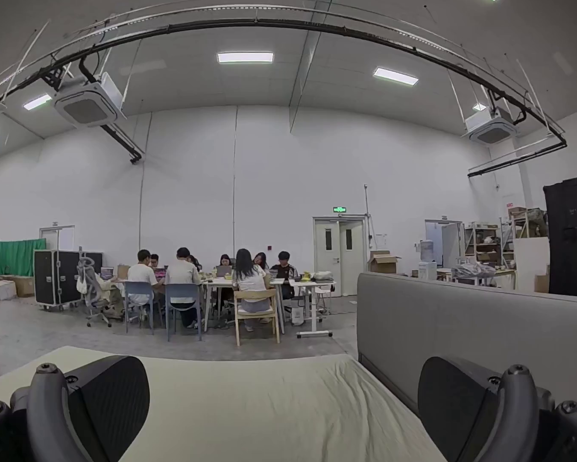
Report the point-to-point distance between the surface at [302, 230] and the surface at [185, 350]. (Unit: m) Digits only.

4.33

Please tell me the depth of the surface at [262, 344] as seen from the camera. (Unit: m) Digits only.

2.91

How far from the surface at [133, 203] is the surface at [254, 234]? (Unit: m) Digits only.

3.44

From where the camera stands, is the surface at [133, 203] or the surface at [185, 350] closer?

surface at [185, 350]

